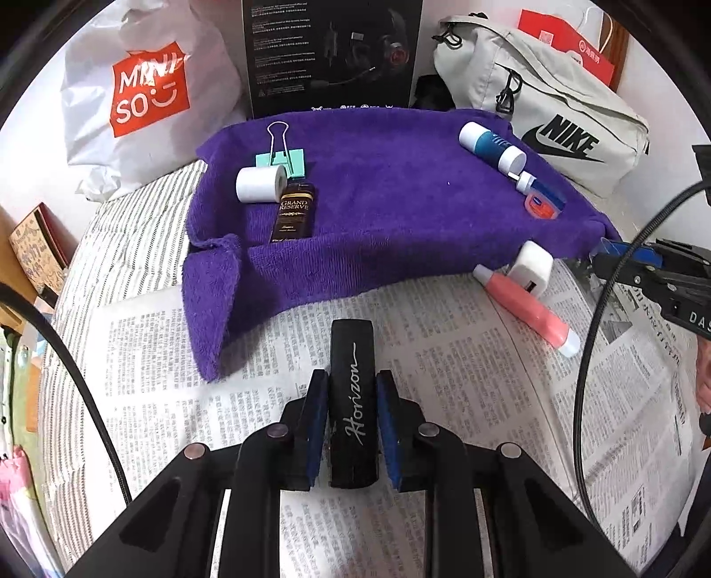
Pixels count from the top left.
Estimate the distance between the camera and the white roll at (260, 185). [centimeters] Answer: 17.0 cm
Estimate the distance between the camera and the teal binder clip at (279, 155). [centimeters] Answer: 19.8 cm
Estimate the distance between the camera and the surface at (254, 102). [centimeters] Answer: 24.5 cm
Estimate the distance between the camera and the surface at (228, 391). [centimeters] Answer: 12.2 cm
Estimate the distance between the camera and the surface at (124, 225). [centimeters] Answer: 19.4 cm
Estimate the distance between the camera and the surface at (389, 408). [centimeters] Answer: 9.3 cm
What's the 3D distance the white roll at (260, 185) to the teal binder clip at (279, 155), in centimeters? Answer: 5.1 cm
